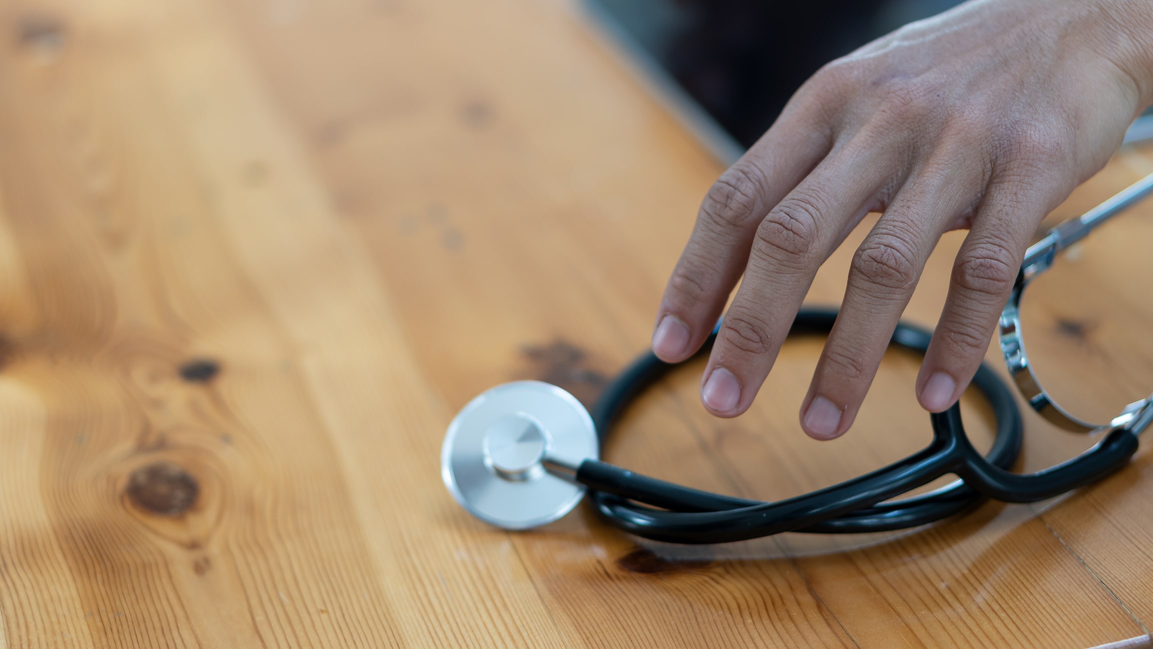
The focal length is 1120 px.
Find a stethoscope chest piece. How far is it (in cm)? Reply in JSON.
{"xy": [518, 453], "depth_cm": 31.9}
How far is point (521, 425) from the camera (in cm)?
32.6
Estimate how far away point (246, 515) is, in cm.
31.8
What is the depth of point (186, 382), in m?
0.36
